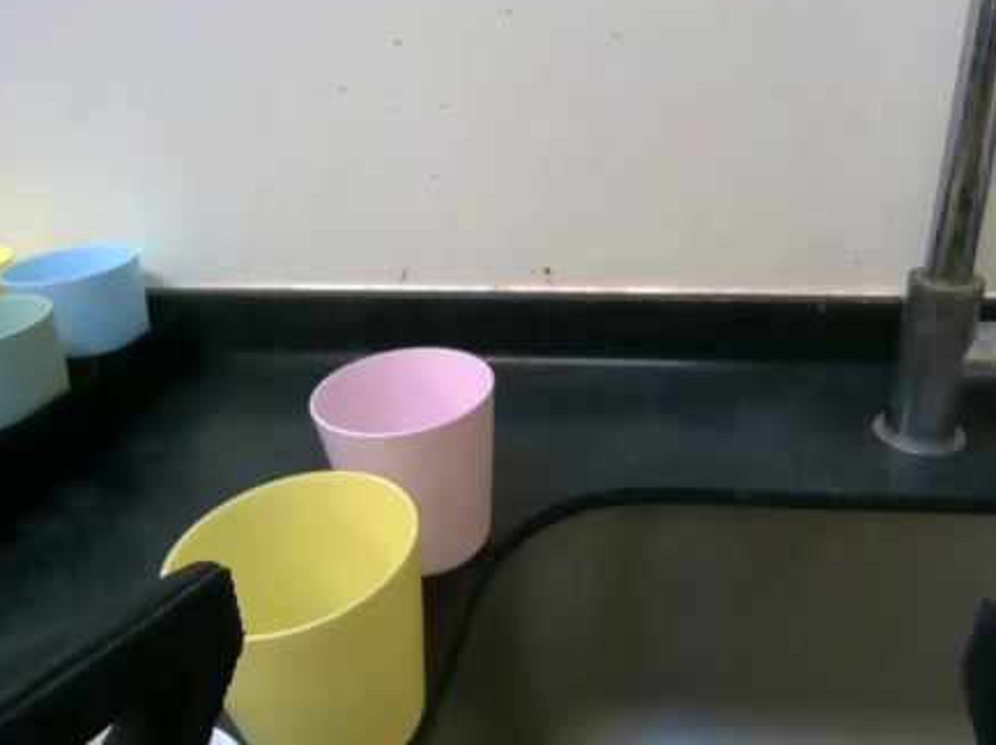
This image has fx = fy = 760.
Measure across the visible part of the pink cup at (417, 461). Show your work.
Real span ≈ 6.6 cm
Edges: (330, 461), (491, 461)
Span in the image = 491 - 330 = 161 px
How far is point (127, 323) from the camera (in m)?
0.479
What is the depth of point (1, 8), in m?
0.460
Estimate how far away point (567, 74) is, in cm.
44.6
